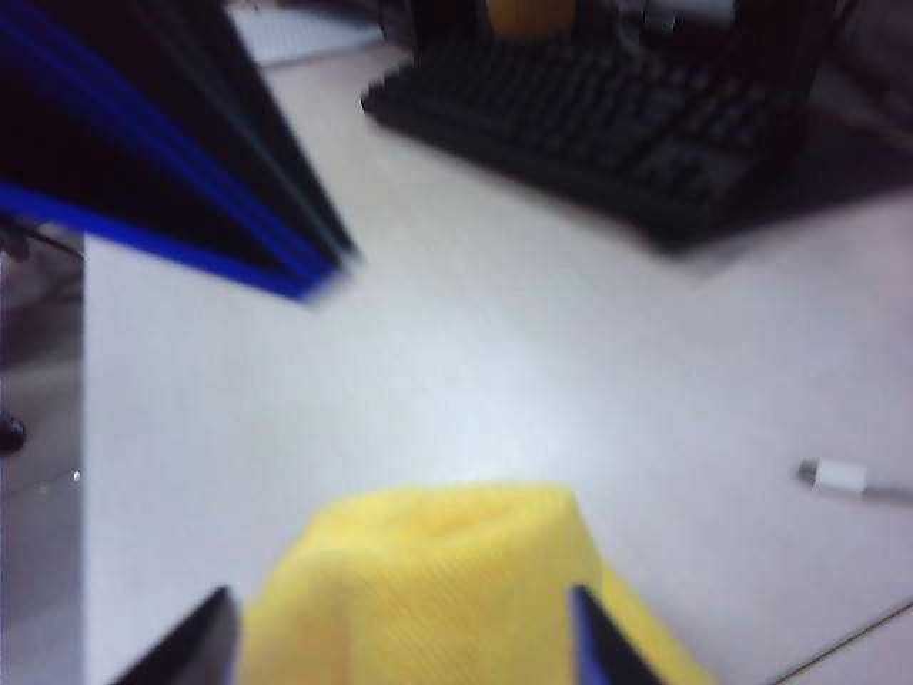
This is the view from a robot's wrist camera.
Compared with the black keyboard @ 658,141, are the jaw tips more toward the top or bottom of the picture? The jaw tips are closer to the bottom edge than the black keyboard @ 658,141.
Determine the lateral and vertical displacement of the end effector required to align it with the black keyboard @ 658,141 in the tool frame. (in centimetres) Move the gripper 13.6 cm right and 3.8 cm down.
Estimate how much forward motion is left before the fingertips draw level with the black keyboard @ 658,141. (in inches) About 15.8 in.
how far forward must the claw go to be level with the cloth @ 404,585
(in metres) About 0.047 m along the axis.
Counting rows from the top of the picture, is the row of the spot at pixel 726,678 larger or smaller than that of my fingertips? The row number is larger for the spot at pixel 726,678.
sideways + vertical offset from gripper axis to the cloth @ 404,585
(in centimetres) In the tool frame, pointing the fingers straight at the cloth @ 404,585 calls for a shift of 0.7 cm left and 5.9 cm down.
